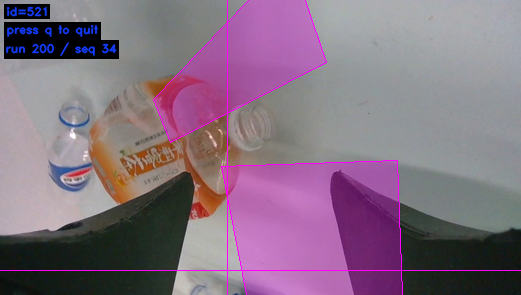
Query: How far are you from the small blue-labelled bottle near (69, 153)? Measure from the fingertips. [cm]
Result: Around 32.3 centimetres
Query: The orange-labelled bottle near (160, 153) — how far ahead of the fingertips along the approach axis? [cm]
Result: Around 5.0 centimetres
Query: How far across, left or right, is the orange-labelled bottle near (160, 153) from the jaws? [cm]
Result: 8.2 centimetres left
